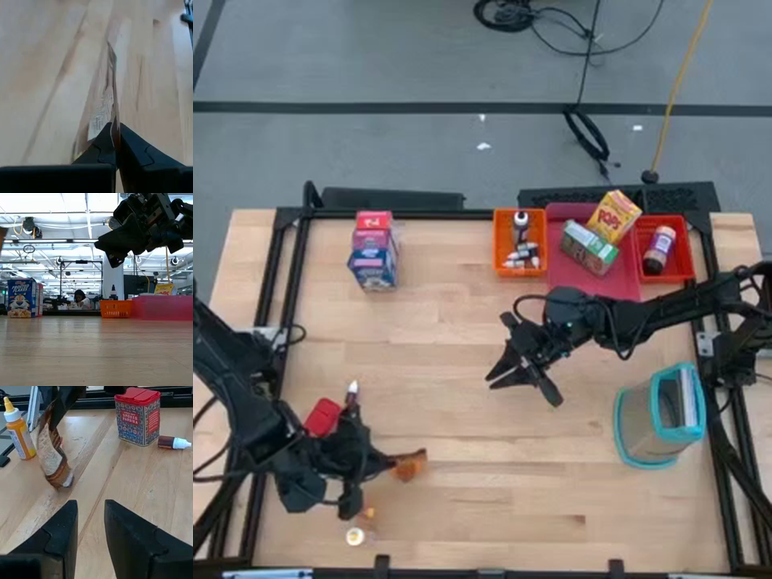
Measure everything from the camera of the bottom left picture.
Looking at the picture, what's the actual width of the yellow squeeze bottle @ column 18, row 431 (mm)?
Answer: 34
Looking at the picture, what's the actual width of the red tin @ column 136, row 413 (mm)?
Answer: 71
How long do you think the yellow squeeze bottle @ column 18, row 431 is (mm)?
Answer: 119
